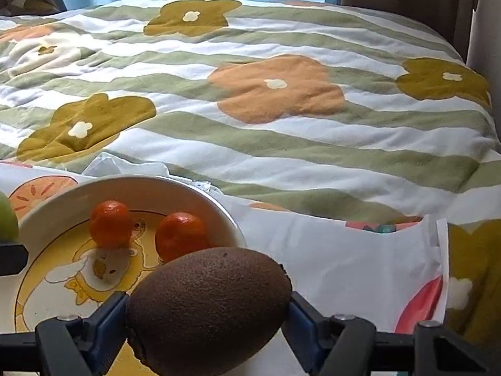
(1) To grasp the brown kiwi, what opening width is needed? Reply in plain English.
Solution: About 4.1 cm across.
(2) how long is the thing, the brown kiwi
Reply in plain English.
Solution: close to 5.8 cm
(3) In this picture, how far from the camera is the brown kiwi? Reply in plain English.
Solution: Its depth is about 11.5 cm.
